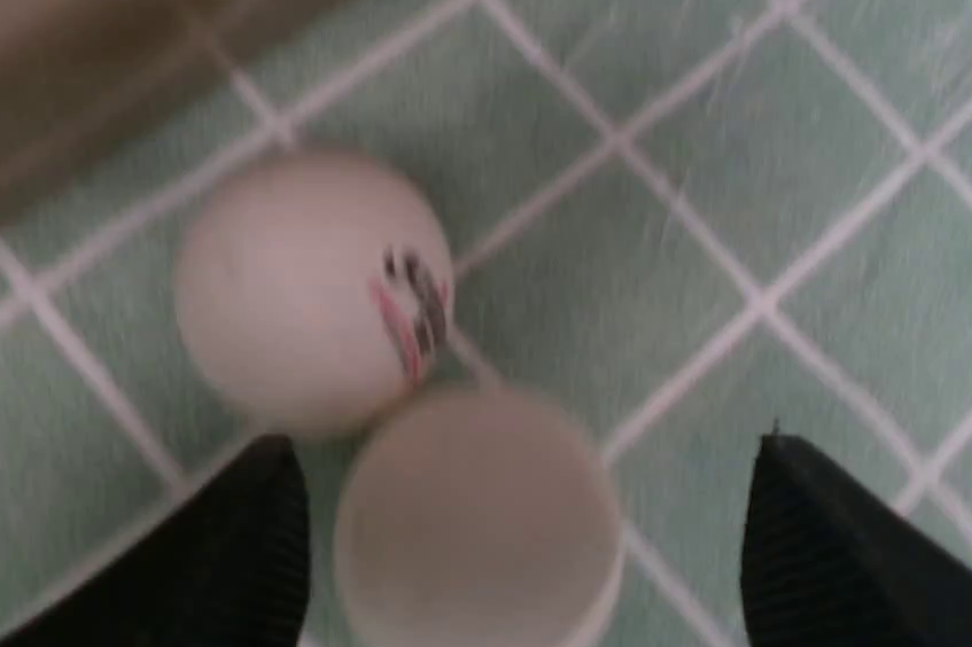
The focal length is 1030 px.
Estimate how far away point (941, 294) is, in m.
0.193
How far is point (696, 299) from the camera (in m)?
0.183
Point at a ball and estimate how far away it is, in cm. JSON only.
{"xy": [313, 275], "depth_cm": 13.9}
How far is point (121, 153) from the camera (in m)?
0.174
